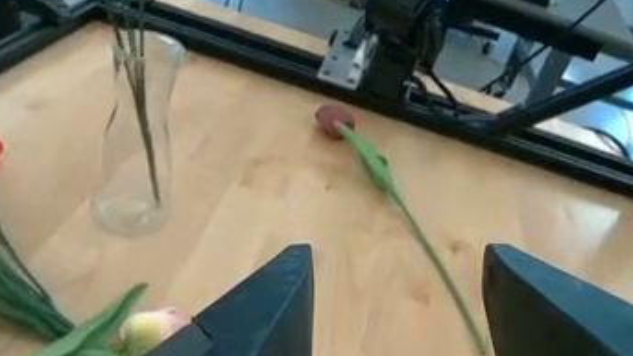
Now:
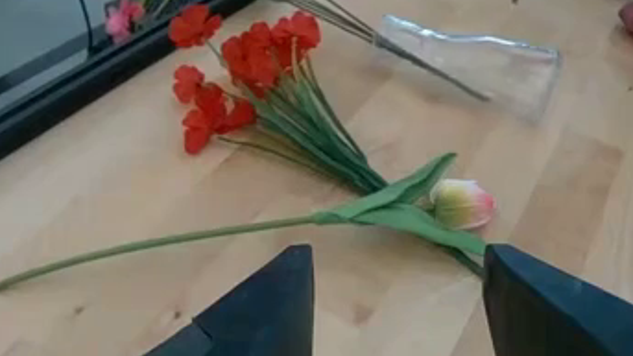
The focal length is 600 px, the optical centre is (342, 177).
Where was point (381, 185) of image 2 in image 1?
[66, 329]
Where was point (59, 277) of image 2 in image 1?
out of view
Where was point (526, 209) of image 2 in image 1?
hidden
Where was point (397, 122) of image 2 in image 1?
[92, 249]
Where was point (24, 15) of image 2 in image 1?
out of view
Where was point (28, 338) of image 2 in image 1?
out of view
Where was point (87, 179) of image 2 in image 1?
out of view
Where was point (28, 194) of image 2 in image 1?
out of view
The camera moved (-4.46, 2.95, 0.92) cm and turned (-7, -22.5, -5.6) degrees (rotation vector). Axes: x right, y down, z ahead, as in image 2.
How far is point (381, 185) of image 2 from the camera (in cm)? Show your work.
In image 1: (66, 329)
Lens distortion: small
Corrected for the turn = (66, 329) rotated by (7, 22.5, 5.6) degrees = (313, 228)
Disparity in x = 313 - 381 = -68 px
Pixels from centre = 313 - 342 = -29 px
Depth = (focal length * move right - pixels from centre * move ahead) / disparity = (600 * (-4.46) - (-29) * 0.92) / (-68) = (-2676 - (-26.68)) / (-68) = -2649.32 / (-68) = 39.0 cm
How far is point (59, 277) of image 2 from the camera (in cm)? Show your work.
In image 1: out of view, so can't triangulate
Estimated depth ~ 32.7 cm
